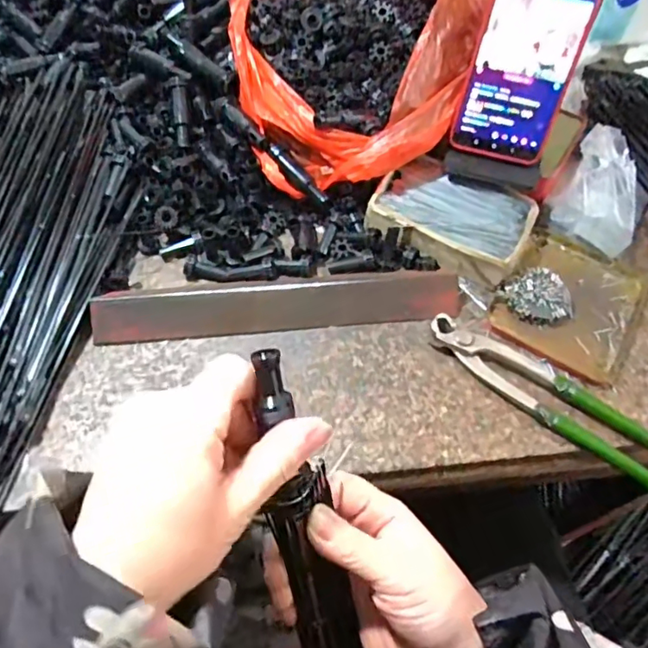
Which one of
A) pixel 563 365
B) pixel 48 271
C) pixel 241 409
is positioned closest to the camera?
pixel 241 409

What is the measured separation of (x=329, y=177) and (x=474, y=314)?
16.8 centimetres

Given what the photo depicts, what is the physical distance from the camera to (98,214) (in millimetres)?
433

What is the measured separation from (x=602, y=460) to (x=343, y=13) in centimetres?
41.2

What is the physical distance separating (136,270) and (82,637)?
326 millimetres

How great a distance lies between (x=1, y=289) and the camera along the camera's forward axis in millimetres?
383

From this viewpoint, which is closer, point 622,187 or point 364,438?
point 364,438

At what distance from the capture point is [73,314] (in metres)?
0.405

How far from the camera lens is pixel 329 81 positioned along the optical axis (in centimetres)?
47.6

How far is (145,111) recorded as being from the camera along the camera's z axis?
0.494 meters

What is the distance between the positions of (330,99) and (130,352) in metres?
0.274

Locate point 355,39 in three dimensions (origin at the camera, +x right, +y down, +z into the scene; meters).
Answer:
(0.028, -0.252, 0.474)

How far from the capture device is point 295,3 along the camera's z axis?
47.5 centimetres

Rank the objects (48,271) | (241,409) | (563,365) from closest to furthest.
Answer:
(241,409) < (48,271) < (563,365)

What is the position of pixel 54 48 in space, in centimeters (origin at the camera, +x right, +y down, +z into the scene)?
(-27.6, -28.2, 53.0)

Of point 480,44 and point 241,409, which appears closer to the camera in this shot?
point 241,409

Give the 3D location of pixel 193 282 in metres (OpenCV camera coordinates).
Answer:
(-0.109, -0.035, 0.456)

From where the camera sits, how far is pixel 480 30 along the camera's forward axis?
0.438 meters

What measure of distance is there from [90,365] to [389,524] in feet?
0.817

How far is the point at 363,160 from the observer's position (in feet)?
1.492

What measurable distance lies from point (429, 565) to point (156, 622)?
0.492 ft

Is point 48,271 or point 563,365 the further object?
point 563,365

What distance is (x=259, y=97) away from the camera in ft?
1.507
